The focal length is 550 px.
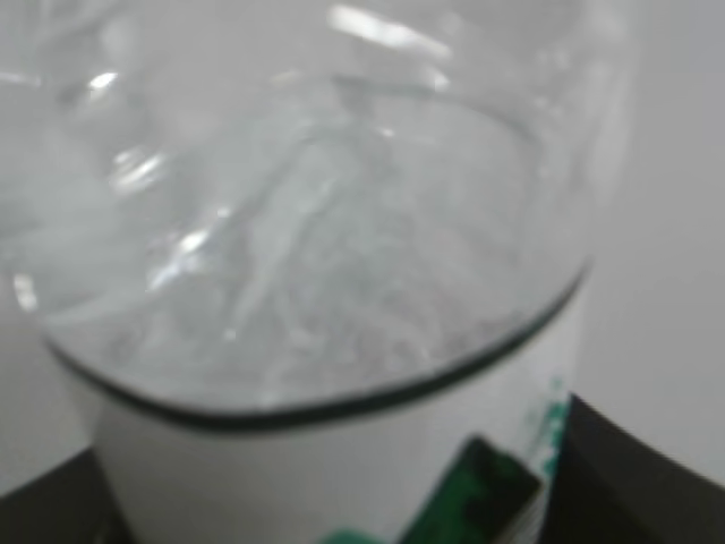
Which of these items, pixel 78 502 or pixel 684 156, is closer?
pixel 78 502

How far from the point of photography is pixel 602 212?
318 mm

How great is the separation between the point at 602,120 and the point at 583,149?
2.1cm

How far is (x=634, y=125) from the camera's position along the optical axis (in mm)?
325

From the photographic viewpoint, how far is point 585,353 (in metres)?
0.323

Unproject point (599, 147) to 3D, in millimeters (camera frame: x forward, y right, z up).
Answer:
(319, 134, 59)

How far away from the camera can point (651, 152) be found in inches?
12.72

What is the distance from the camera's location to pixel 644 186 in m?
0.323

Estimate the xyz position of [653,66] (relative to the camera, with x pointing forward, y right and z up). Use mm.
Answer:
(326, 168, 108)

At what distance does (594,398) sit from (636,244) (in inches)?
3.60

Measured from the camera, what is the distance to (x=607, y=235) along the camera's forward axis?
32.4cm

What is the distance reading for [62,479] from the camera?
0.069 meters

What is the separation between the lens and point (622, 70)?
1.076 feet

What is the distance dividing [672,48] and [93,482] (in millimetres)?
362

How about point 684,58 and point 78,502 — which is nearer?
point 78,502

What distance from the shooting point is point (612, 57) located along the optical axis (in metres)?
0.331

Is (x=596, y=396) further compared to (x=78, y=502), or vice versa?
(x=596, y=396)

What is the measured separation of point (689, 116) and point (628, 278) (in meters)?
0.098

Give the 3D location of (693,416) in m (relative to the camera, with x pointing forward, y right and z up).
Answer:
(0.305, 0.179, -0.090)

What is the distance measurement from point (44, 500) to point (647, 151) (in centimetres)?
33.9

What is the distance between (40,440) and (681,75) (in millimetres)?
356
